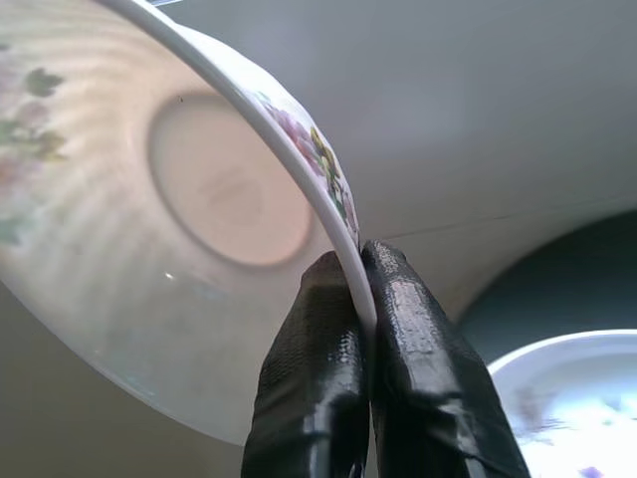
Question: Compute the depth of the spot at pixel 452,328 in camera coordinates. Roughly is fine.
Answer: I'd say 7 centimeters.

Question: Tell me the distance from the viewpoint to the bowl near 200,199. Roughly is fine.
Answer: Approximately 16 centimeters.

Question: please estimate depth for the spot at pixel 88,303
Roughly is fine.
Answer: The camera is 16 centimeters from the spot at pixel 88,303.

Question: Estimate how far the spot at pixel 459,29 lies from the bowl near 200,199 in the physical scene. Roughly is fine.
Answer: The distance is about 25 centimeters.

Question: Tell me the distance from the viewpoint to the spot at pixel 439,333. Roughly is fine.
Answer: That's 6 centimeters.

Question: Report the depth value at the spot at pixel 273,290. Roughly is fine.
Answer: 16 centimeters, roughly.

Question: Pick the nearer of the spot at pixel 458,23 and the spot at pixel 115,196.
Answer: That would be the spot at pixel 115,196.

